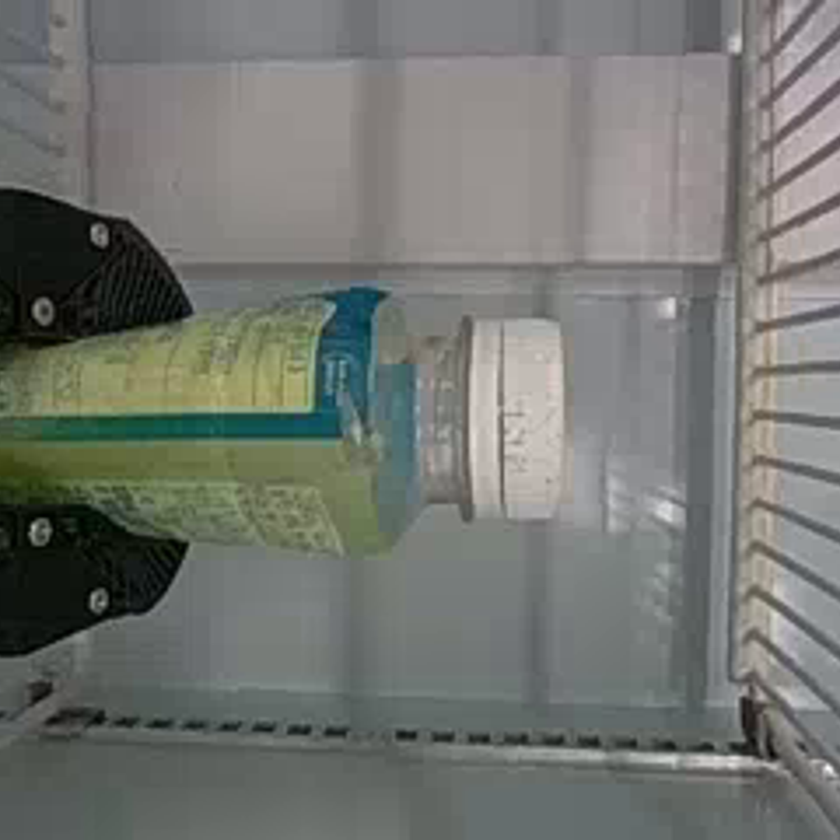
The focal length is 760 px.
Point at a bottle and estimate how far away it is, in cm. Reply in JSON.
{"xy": [274, 425], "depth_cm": 13.2}
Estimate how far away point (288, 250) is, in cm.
31.7
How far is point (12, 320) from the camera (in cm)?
13.5
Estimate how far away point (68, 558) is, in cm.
14.0
